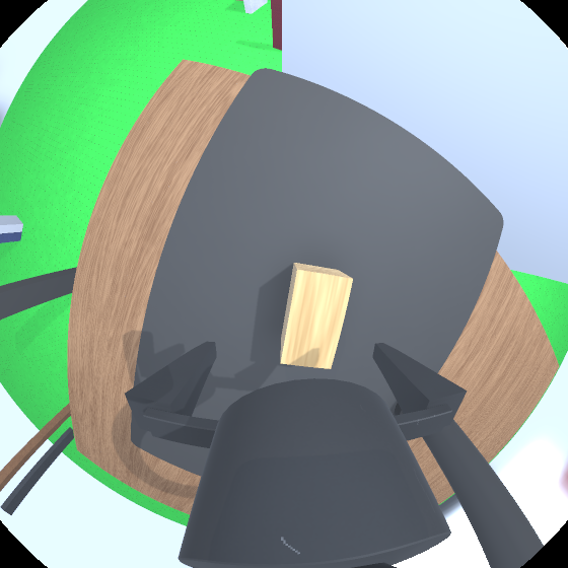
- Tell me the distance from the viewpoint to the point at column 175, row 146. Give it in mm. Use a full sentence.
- The scene depth at the point at column 175, row 146 is 217 mm.
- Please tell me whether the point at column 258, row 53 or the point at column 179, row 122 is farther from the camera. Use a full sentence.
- Between the point at column 258, row 53 and the point at column 179, row 122, the object deeper in the scene is the point at column 258, row 53.
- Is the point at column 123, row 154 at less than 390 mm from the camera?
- Yes
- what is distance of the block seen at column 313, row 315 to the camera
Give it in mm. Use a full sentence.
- The block seen at column 313, row 315 lies at roughly 198 mm from the camera.
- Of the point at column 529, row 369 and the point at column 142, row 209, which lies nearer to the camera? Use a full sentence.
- Looking at the point at column 529, row 369 and the point at column 142, row 209, what sits nearer the lens is the point at column 142, row 209.
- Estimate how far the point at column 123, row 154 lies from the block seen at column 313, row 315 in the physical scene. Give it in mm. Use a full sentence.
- The real-world distance between the block seen at column 313, row 315 and the point at column 123, row 154 is approximately 308 mm.
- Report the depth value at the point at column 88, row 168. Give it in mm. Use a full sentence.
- The distance from the camera to the point at column 88, row 168 is 1037 mm.
